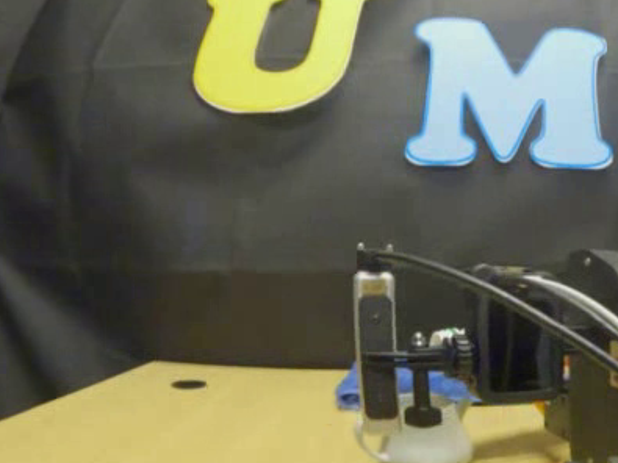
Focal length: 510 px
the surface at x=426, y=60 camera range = 888 mm
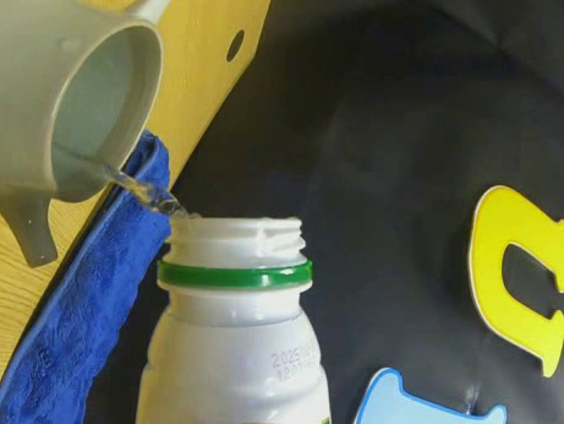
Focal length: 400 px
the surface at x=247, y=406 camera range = 73 mm
